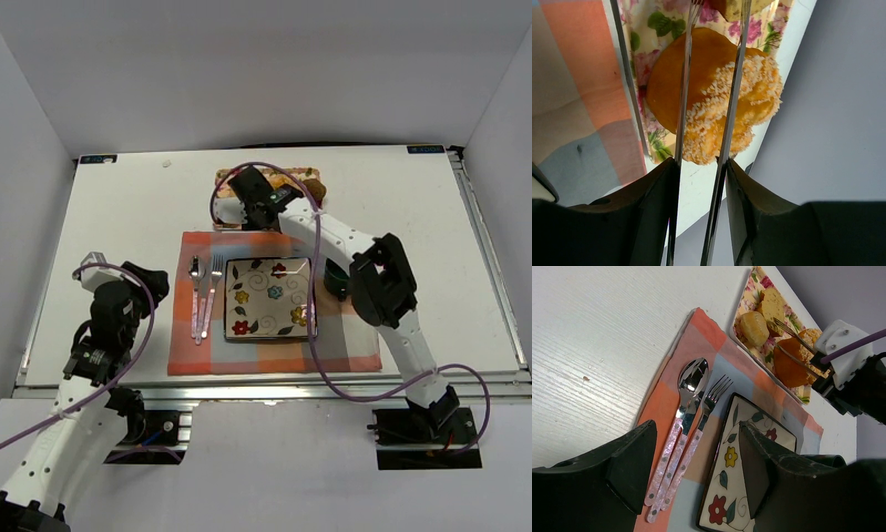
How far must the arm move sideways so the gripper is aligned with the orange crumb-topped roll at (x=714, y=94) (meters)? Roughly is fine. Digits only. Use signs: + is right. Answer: 0.01
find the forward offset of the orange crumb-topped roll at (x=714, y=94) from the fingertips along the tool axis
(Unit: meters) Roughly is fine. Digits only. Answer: 0.05
